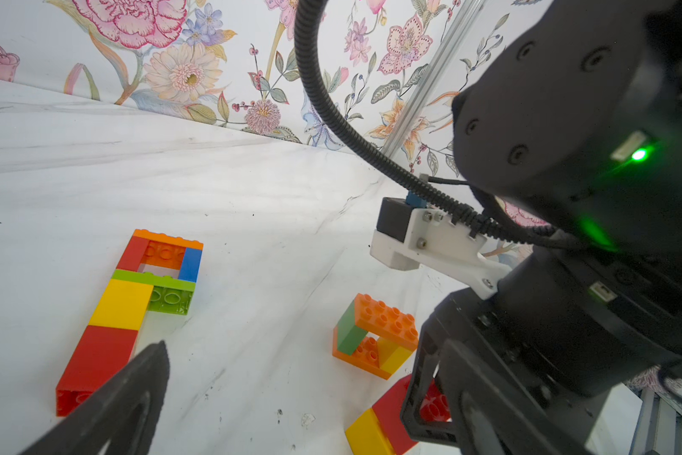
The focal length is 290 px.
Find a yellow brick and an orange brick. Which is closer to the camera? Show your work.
Yellow brick: at (124, 301), depth ≈ 21.1 cm
Orange brick: at (378, 318), depth ≈ 26.4 cm
Comparison: 21.1 < 26.4
Closer: yellow brick
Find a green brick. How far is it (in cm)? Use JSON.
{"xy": [350, 332], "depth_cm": 26.7}
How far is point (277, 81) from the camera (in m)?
0.659
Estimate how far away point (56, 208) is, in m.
0.287
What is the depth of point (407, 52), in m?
0.792
